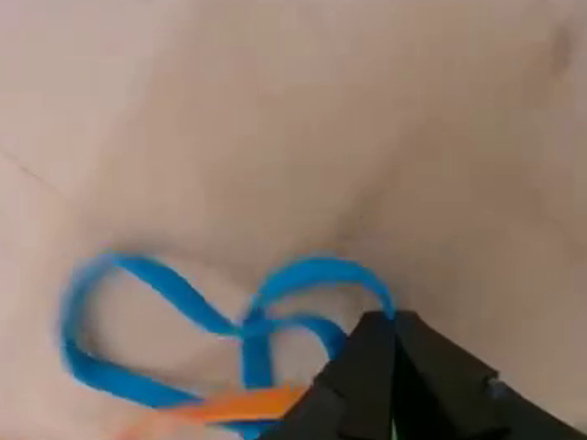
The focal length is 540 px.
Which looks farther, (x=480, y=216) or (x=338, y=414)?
(x=480, y=216)

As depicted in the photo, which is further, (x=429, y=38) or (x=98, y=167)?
(x=98, y=167)

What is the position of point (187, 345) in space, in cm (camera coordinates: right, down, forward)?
(-2.4, 2.8, 12.2)

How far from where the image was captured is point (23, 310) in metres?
0.130

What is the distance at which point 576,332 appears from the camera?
3.94 inches

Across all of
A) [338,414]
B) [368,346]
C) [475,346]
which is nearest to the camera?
[338,414]

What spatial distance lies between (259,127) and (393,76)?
1.07 inches

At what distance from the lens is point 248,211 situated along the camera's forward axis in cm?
11.1

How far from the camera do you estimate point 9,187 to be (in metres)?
0.123

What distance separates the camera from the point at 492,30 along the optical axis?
92mm

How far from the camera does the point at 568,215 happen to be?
3.76 inches

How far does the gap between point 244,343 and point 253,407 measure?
0.048ft

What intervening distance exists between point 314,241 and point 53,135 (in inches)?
2.32

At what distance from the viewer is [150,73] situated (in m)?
0.109

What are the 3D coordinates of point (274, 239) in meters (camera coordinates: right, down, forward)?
(-0.004, 0.004, 0.111)

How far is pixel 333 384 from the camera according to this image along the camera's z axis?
7.1 centimetres

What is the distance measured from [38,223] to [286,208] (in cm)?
5.7

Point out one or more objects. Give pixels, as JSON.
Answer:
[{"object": "blue rubber band", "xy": [205, 346]}, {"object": "orange band", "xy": [220, 409]}]
